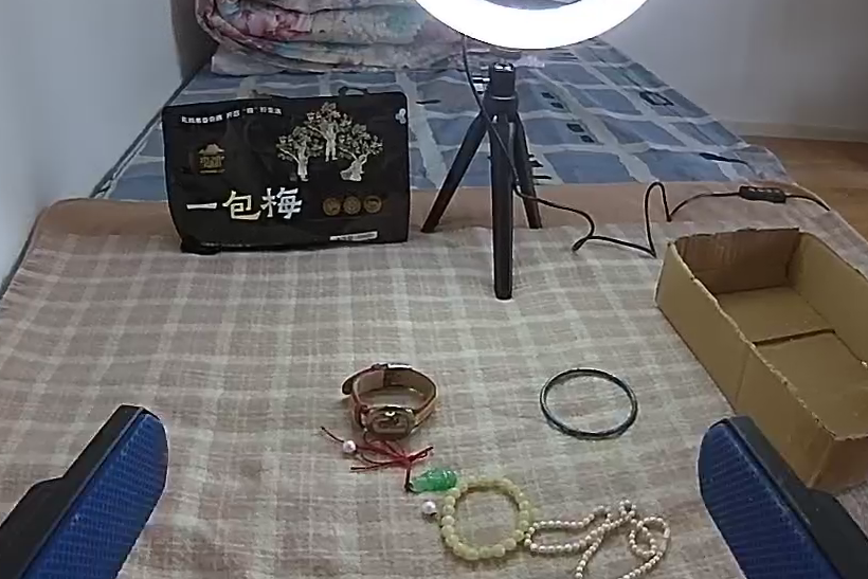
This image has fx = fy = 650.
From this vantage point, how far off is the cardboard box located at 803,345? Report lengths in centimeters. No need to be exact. About 49 centimeters from the camera.
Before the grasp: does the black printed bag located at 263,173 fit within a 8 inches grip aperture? yes
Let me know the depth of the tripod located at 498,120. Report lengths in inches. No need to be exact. That's 23 inches.
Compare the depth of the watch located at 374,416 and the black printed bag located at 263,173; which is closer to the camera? It looks like the watch is nearer.
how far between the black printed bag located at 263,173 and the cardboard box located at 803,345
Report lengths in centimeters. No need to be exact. I'd say 52 centimeters.
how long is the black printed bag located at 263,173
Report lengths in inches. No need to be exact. About 9 inches.
